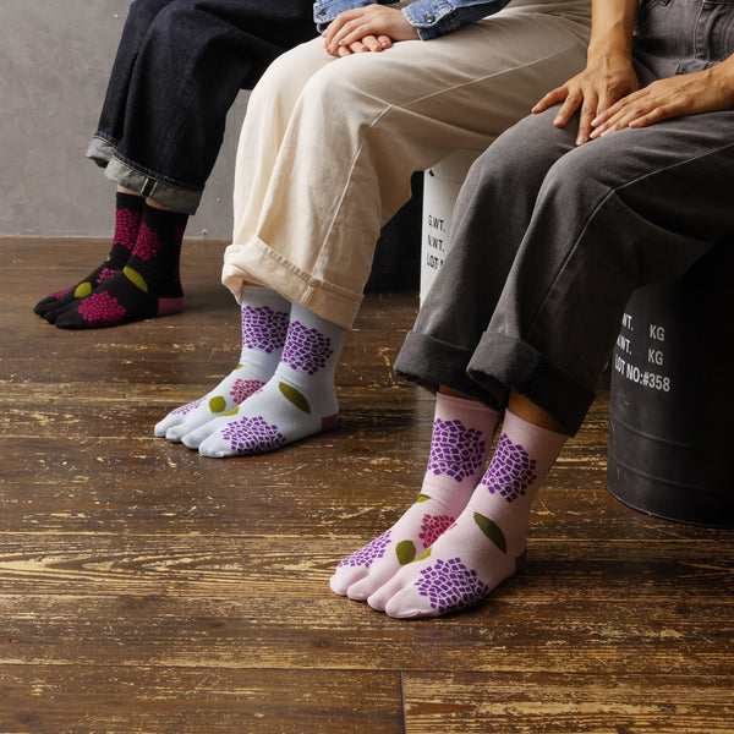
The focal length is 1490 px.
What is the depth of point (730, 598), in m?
1.70
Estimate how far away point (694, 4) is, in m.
1.77
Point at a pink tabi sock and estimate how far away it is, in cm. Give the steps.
Location: (480, 531)
Opposite edges: (406, 617), (553, 433)
Size in pixels = √((553 - 406)² + (617 - 433)²) = 236 px
True size ≈ 26.5 cm
Distance = focal length × true size / size in pixels = 1490 × 26.5 / 236 = 167.3 cm
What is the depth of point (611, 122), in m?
1.71
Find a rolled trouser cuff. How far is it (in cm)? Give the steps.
Location: (531, 378)
Opposite edges: (477, 346), (586, 411)
Size in pixels = √((586 - 477)² + (411 - 346)²) = 127 px
True size ≈ 13.8 cm
Distance = focal length × true size / size in pixels = 1490 × 13.8 / 127 = 161.9 cm
